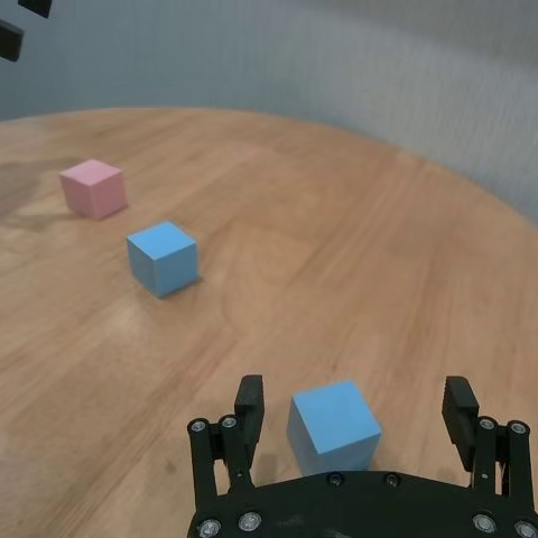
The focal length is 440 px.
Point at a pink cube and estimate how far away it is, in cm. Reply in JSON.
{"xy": [94, 191], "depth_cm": 31.3}
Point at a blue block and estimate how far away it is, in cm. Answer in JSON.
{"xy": [161, 252], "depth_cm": 25.9}
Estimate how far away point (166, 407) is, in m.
0.214
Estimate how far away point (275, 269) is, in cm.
31.0
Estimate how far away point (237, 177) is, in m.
0.408
